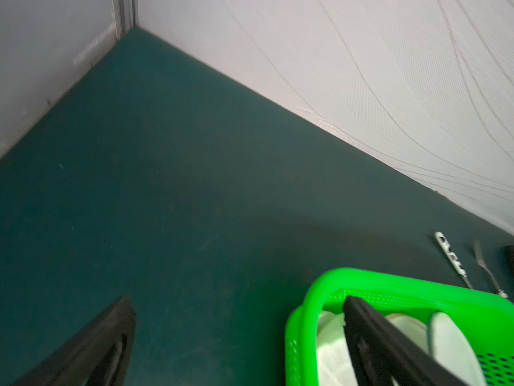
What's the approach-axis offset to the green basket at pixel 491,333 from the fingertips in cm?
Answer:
12.3
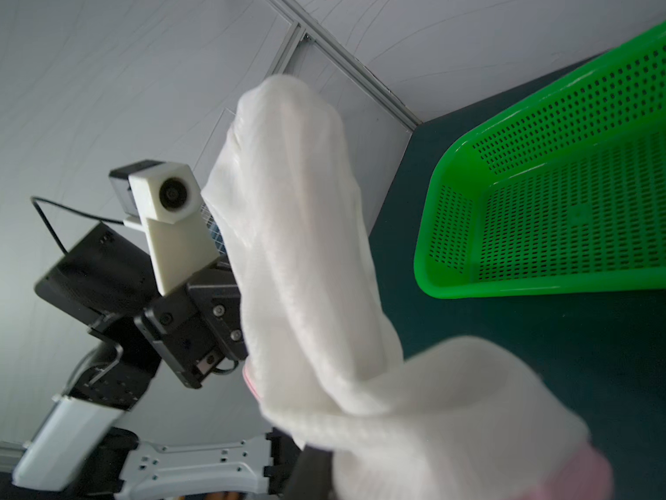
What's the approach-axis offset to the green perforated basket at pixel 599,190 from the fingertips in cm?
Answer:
30.7
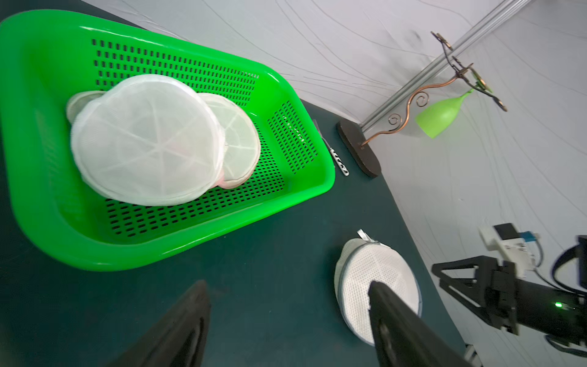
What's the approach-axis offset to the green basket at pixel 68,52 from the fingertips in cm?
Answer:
19.3
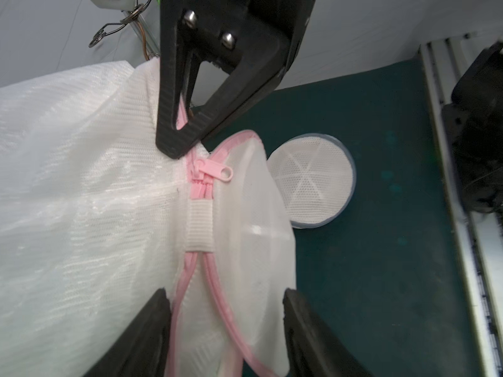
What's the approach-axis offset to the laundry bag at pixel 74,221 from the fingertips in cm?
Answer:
2.0
